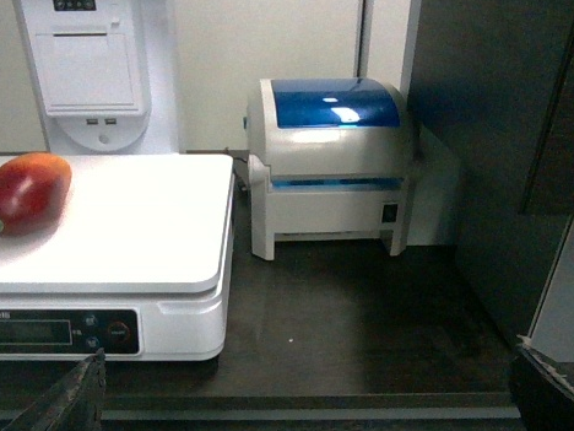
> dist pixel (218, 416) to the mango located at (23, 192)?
About 23 centimetres.
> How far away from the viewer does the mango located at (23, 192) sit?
38 centimetres from the camera.
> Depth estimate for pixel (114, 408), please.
Estimated at 36 centimetres.
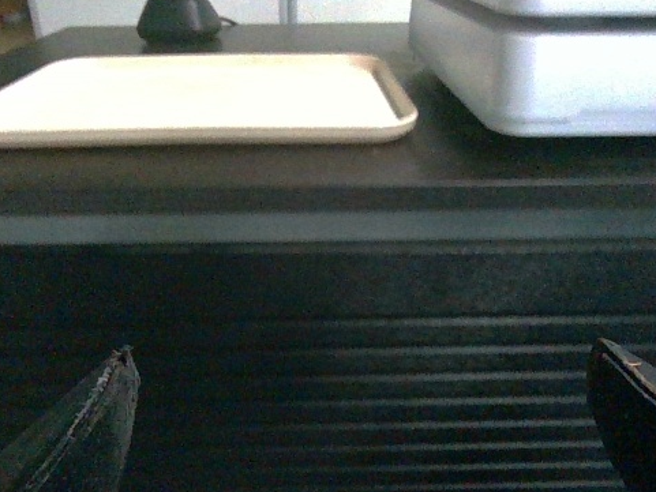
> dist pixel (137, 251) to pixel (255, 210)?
About 7 centimetres.
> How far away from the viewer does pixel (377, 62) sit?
51 centimetres from the camera.
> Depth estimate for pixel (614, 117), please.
Estimated at 30 centimetres.
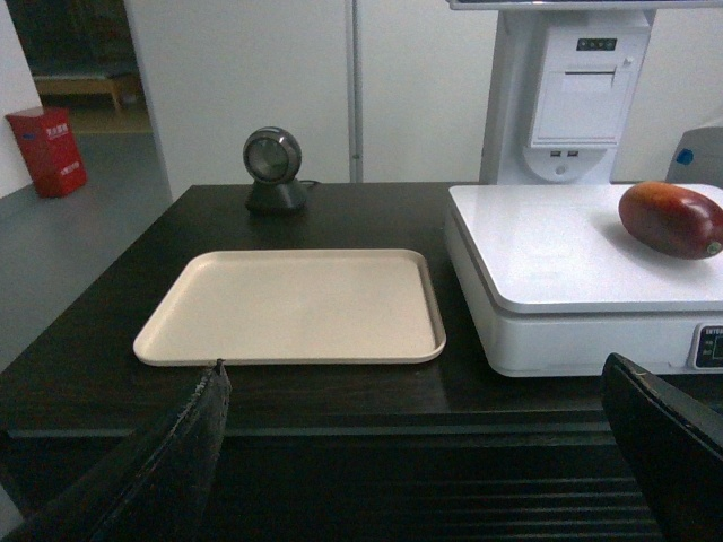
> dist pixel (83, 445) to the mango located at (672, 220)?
About 53 centimetres.
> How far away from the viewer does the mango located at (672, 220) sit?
39 centimetres from the camera.
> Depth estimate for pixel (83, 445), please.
Estimated at 37 centimetres.
